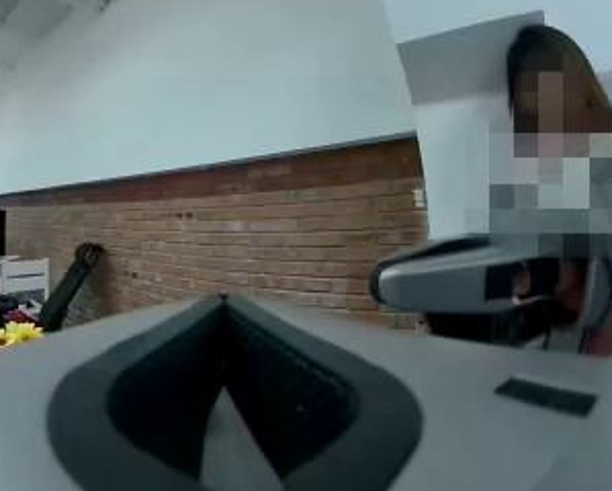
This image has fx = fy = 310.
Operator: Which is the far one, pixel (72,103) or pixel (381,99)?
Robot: Pixel (72,103).
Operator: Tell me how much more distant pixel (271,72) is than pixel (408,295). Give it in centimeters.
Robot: Roughly 89.8 cm.
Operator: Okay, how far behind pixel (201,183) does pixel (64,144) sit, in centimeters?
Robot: Roughly 28.3 cm.
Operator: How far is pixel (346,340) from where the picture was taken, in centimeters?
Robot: Roughly 9.0 cm.
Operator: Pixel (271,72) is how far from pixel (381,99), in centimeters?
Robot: Roughly 45.0 cm.
